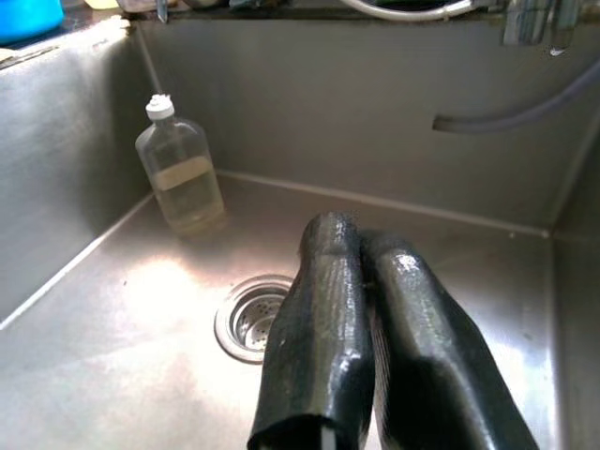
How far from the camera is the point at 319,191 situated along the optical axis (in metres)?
0.53

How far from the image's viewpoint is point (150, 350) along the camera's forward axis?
1.250 feet

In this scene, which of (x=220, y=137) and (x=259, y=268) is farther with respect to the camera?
(x=220, y=137)

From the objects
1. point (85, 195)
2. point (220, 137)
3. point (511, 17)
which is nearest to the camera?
point (511, 17)

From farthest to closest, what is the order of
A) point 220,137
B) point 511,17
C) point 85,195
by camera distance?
point 220,137, point 85,195, point 511,17

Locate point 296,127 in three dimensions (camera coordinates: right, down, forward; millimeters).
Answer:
(-4, -114, 485)

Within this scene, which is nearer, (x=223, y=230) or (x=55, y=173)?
(x=55, y=173)

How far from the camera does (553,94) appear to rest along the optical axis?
0.33m

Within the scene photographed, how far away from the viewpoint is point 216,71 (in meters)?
0.48

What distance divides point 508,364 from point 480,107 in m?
0.24

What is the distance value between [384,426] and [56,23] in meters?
0.53

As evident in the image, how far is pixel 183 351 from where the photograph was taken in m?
0.38

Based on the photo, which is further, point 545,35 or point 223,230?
point 223,230

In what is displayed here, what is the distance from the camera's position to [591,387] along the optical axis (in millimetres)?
249

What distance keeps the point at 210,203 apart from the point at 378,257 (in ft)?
1.44

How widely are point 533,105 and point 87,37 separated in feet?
1.57

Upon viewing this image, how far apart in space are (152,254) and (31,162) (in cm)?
16.5

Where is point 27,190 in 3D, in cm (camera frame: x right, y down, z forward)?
(-29.2, -2.8, 40.4)

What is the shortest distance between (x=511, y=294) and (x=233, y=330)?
28.6 cm

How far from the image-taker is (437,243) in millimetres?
442

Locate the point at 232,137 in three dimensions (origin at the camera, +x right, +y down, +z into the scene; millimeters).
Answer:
(-96, -114, 542)

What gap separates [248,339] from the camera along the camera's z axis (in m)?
0.39

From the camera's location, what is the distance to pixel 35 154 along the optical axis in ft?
1.32
